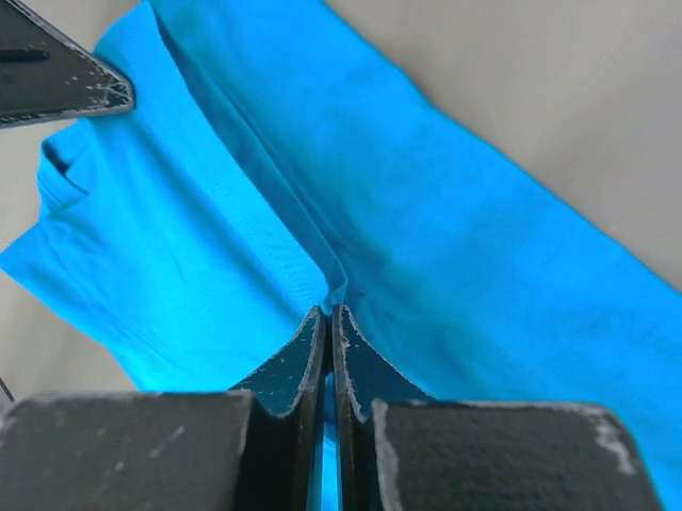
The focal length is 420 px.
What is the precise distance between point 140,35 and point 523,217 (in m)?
0.18

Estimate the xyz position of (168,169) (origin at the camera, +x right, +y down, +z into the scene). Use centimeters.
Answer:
(-7.7, -4.0, 18.7)

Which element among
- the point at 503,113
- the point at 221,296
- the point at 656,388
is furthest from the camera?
the point at 221,296

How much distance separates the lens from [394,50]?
0.18 meters

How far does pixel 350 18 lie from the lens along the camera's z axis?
0.19 meters

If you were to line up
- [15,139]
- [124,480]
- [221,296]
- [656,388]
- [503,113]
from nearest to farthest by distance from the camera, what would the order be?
[124,480]
[656,388]
[503,113]
[221,296]
[15,139]

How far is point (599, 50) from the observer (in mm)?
147

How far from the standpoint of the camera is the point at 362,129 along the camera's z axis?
181mm

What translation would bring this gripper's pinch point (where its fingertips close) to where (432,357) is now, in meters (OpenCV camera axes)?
(0.041, 0.020, 0.022)

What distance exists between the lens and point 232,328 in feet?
0.62

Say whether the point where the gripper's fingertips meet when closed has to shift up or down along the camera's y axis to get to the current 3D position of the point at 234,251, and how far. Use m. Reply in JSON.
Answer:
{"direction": "up", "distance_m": 0.023}

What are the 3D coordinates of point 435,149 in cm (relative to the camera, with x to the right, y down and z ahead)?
(3.8, -4.4, 16.8)

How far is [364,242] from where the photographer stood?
0.596ft

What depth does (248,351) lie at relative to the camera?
192 millimetres

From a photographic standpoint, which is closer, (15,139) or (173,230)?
(173,230)

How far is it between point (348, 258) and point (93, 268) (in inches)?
5.58

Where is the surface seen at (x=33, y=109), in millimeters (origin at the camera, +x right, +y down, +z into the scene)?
(-119, -58, 159)

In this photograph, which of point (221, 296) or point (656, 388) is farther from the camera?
point (221, 296)

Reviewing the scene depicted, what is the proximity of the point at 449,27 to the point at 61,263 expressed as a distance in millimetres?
228

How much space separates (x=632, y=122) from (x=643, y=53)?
0.02 meters

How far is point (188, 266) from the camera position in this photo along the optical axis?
19.1cm

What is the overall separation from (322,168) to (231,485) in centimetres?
17.1

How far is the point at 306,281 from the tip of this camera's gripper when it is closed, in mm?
20

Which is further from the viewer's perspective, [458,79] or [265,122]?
[265,122]

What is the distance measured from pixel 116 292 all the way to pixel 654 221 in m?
0.24

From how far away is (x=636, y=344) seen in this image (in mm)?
141

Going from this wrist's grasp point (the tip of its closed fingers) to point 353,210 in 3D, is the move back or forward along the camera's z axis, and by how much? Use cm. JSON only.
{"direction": "forward", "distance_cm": 3.5}
